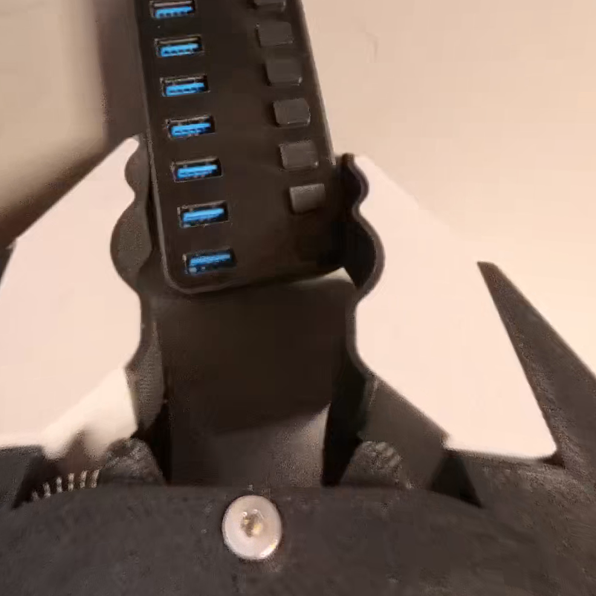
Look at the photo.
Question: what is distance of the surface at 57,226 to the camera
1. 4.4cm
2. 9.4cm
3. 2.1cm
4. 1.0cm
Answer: 2

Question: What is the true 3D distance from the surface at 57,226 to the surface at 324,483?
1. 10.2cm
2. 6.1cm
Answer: 1

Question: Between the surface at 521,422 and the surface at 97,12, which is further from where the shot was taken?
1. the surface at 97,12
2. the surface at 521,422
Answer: 1

